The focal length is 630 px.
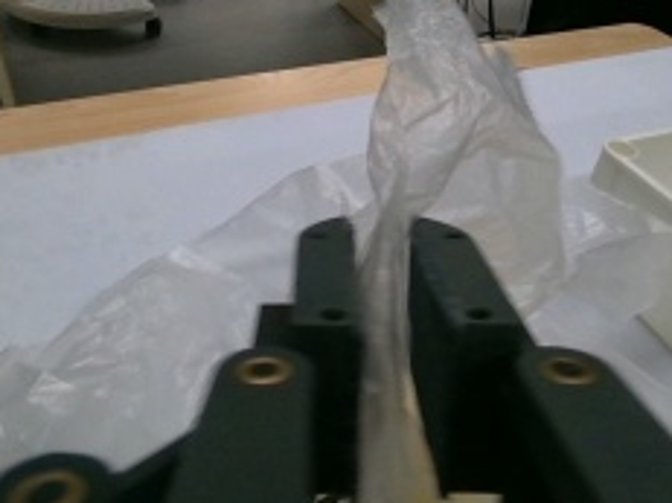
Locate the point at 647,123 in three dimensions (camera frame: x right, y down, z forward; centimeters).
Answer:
(26.3, -10.9, 53.8)

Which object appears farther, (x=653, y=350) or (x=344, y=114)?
(x=344, y=114)

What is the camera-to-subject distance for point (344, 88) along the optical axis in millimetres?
557

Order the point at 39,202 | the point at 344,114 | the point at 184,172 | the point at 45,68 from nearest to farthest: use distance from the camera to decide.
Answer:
the point at 39,202, the point at 184,172, the point at 344,114, the point at 45,68

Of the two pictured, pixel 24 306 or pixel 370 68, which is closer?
pixel 24 306

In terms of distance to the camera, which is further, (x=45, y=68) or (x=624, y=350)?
(x=45, y=68)

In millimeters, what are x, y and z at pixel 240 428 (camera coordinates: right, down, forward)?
(-9, 17, 61)

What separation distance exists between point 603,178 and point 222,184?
9.22 inches

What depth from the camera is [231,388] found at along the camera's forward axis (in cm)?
6.8

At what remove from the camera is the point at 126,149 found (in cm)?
43.8

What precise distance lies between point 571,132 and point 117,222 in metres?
0.359

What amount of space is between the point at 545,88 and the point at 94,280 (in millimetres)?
425

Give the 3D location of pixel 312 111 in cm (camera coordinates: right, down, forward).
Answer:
(-1.9, -11.1, 49.9)

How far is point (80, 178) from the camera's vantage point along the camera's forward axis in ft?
1.341

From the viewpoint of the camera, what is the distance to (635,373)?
1.095 ft

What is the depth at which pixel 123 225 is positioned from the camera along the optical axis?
0.380 m

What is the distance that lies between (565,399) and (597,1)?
165.0cm

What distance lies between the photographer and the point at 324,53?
1926mm

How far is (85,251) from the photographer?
360 millimetres

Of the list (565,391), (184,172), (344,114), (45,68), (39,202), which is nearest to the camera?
(565,391)

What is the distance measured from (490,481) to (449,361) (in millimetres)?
17

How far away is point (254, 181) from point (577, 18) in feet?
4.479

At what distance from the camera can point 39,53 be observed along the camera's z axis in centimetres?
175.6
